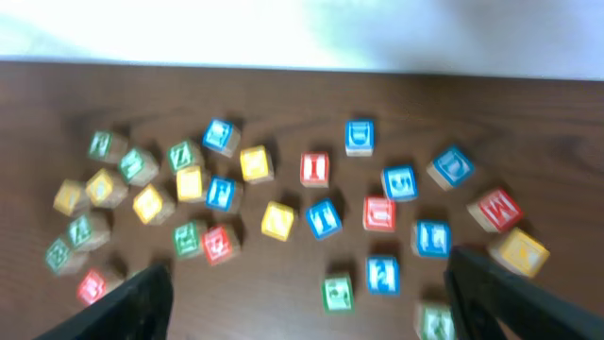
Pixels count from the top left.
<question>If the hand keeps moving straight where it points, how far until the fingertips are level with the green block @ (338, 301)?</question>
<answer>15 cm</answer>
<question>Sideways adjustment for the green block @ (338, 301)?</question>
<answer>4 cm right</answer>
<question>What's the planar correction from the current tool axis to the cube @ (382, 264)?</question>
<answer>8 cm right; 14 cm down</answer>
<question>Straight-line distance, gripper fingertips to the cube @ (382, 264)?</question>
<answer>24 cm</answer>
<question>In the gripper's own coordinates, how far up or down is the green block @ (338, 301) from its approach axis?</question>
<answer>18 cm down</answer>
